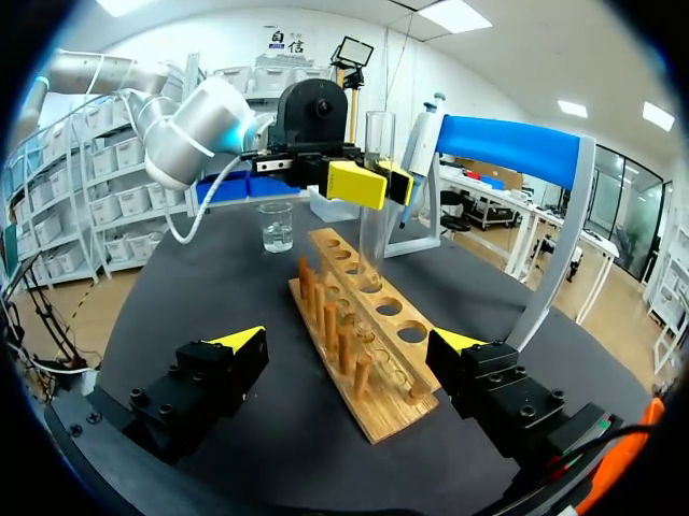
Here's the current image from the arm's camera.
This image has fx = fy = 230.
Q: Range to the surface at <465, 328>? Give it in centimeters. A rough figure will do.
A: 26 cm
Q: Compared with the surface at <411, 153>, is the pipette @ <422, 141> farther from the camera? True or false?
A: false
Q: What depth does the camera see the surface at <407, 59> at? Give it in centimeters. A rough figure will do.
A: 207 cm
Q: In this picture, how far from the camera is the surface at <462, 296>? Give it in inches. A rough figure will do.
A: 13 in
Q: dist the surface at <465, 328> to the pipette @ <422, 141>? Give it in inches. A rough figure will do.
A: 11 in
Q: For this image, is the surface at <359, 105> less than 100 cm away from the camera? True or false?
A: false
